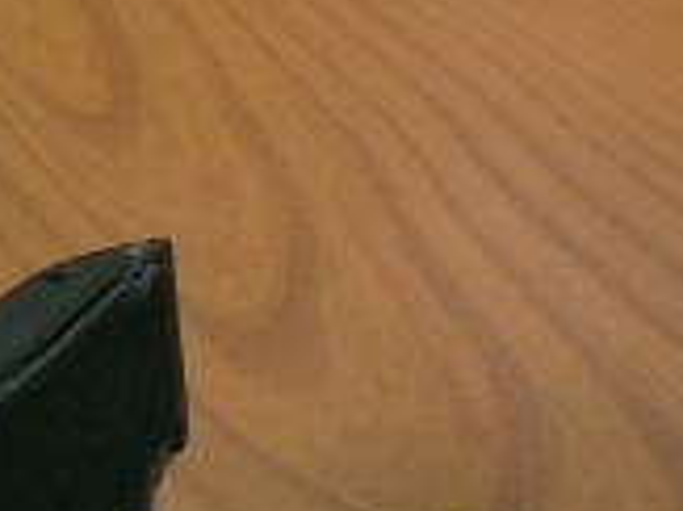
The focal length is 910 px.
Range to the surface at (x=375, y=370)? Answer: 15.9 cm
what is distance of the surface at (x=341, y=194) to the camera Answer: 18.3 cm
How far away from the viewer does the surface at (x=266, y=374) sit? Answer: 16.4 cm
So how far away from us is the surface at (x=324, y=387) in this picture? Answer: 16.0 cm
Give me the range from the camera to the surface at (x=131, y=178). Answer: 20.0 cm
